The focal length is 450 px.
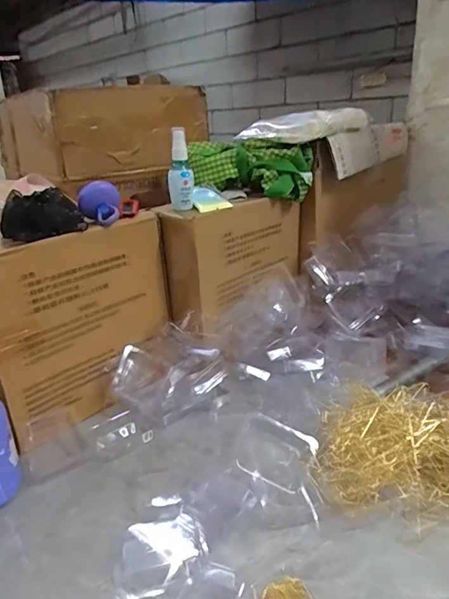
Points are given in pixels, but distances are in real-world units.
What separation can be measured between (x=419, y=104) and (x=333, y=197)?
343 millimetres

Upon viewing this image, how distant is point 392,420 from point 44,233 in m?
0.478

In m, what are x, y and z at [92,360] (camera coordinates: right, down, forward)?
(-0.194, 0.090, 0.664)

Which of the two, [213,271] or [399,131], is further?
[399,131]

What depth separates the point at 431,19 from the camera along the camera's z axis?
92.2 centimetres

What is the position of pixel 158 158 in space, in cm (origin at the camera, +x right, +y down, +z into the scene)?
(-13.1, -27.7, 88.7)

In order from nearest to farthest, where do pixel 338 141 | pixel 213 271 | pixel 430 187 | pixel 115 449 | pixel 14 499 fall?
pixel 14 499 → pixel 115 449 → pixel 213 271 → pixel 338 141 → pixel 430 187

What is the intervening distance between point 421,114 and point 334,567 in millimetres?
942

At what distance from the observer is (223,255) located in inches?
28.75

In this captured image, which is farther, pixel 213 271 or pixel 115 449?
pixel 213 271

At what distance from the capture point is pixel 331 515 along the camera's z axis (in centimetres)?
47.8

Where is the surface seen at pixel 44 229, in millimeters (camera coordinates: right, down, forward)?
(-229, -89, 573)

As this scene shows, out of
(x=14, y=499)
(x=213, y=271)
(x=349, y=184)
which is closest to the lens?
(x=14, y=499)

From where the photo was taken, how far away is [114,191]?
0.658 m

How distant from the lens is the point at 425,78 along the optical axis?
97.7 cm

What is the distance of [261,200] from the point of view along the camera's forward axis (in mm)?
773

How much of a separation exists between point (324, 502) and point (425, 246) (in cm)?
53.8

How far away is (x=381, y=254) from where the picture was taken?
0.848 m

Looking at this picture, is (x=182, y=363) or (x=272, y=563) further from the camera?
(x=182, y=363)

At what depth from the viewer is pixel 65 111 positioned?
805mm

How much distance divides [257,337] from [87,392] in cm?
27.2

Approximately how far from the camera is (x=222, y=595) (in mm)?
410

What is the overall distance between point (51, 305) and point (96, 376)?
13.5cm
